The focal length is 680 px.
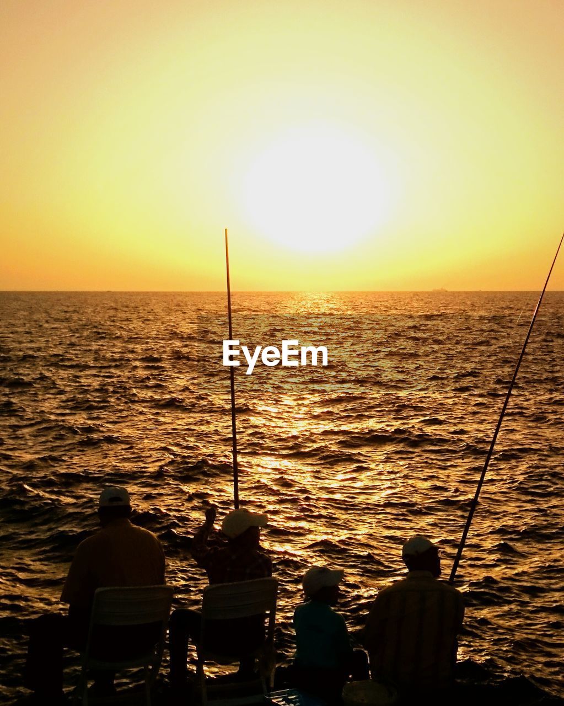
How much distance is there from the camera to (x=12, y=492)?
1341 centimetres

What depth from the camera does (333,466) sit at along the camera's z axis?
55.6ft

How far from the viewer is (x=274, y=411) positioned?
25609 millimetres

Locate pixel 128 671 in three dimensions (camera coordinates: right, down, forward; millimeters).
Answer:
(-1558, 3236, 6902)

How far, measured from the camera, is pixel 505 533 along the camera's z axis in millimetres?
11914

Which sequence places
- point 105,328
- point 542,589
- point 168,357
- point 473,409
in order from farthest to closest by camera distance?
point 105,328
point 168,357
point 473,409
point 542,589

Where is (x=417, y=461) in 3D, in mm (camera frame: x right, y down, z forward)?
(3417, 2743, 17109)

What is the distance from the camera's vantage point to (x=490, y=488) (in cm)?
1476

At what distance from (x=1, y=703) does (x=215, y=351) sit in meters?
44.7

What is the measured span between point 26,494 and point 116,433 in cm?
677

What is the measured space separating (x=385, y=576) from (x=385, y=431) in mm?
11292

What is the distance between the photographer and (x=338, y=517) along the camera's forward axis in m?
12.7

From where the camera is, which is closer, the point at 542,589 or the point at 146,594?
the point at 146,594

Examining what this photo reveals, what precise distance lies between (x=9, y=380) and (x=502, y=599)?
26269 millimetres

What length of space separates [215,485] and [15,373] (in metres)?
21.8

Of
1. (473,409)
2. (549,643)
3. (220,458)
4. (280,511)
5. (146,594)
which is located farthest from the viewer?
(473,409)

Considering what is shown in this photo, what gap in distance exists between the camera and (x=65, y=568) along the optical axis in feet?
32.5

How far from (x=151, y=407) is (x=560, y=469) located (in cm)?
1461

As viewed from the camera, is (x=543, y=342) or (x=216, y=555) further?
(x=543, y=342)

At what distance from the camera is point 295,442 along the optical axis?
1992cm

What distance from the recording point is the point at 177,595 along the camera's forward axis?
9070 millimetres

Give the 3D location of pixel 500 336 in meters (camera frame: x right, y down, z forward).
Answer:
(20.68, -1.59, 64.31)

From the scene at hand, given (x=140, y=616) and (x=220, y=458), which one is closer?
(x=140, y=616)
